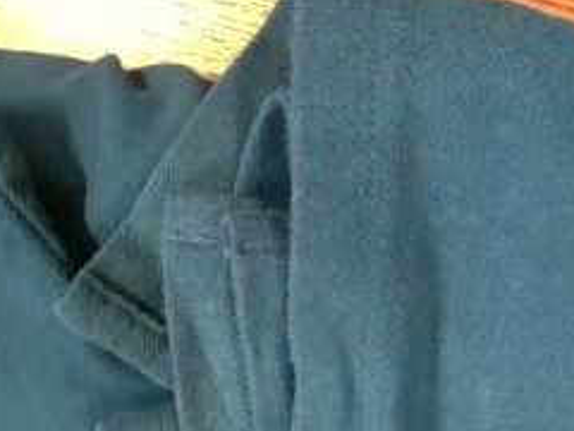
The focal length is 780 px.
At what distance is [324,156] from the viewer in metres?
0.17

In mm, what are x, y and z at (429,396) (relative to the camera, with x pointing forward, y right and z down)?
(178, 33, 42)

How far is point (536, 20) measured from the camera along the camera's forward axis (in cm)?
16.6

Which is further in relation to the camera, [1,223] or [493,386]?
[1,223]

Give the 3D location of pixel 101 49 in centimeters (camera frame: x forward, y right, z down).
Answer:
(23.8, -5.7, -5.0)

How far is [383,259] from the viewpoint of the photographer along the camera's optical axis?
171 mm

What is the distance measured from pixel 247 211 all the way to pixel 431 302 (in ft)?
0.15

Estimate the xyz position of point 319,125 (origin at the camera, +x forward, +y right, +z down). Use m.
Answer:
(0.170, 0.007, -0.019)

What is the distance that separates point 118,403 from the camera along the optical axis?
0.21 m

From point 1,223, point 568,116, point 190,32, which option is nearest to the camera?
point 568,116

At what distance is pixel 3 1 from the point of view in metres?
0.24

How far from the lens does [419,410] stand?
0.582 feet

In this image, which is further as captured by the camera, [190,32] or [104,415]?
[190,32]

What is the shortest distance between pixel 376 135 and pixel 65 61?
0.358 feet

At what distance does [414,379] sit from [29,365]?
10.4 centimetres

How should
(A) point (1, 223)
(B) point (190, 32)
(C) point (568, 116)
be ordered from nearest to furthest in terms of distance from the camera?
1. (C) point (568, 116)
2. (A) point (1, 223)
3. (B) point (190, 32)

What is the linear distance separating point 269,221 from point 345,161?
22 millimetres

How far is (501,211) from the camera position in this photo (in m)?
0.17

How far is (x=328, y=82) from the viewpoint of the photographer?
169mm

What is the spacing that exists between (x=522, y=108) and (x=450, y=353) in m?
0.06

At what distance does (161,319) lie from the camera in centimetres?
19.0

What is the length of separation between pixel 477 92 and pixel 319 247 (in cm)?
4.7

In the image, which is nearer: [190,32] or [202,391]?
[202,391]
